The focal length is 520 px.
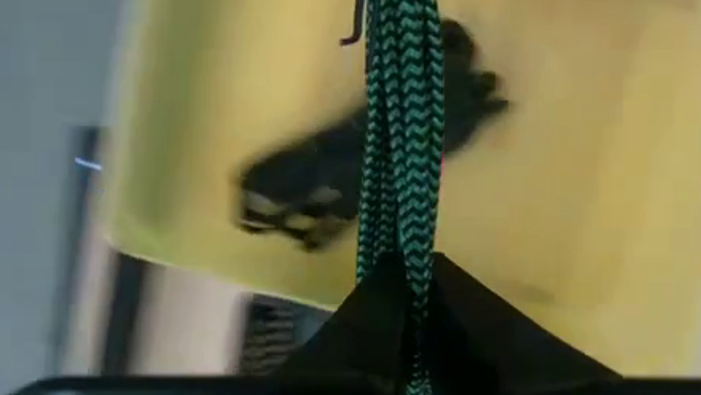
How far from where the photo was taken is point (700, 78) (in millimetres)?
232

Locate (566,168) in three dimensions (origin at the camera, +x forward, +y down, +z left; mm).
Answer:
(249, -15, -106)

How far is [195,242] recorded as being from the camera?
9.96 inches

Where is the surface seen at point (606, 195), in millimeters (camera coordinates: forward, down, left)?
(247, -1, -125)

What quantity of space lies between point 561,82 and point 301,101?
0.13 metres

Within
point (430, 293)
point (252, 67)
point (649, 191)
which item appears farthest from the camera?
point (252, 67)

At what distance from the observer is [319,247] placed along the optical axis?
0.872ft

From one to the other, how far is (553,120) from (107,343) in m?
0.28

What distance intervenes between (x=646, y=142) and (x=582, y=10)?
0.07 meters

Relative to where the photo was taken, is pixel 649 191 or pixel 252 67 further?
pixel 252 67

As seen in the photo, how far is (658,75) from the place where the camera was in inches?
9.26

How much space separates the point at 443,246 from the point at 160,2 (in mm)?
180

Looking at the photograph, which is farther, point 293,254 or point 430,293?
point 293,254

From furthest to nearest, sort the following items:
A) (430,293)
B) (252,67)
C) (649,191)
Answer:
(252,67)
(649,191)
(430,293)

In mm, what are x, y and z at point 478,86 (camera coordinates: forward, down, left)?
(236, -51, -60)

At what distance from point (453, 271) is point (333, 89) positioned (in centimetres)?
18.9

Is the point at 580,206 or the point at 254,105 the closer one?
the point at 580,206

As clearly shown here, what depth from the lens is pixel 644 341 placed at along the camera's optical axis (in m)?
0.25

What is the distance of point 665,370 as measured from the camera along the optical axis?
0.25 m

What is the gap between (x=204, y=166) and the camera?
287 mm

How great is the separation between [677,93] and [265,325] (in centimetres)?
24.2

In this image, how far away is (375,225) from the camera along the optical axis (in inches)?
4.24

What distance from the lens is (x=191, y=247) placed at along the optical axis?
0.25 meters
